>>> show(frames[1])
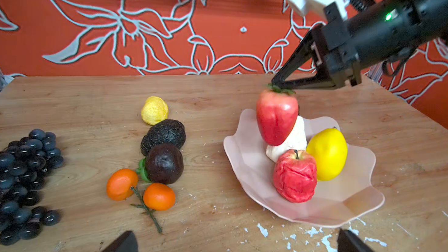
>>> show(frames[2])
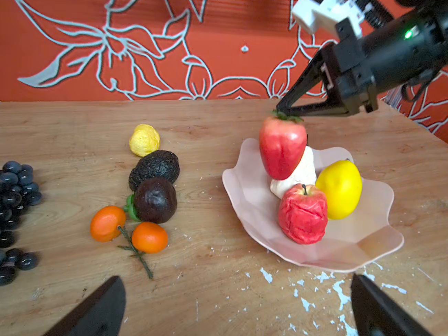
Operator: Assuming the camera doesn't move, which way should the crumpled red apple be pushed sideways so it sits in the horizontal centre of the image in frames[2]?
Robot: left
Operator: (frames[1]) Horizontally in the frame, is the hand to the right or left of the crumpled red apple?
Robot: left
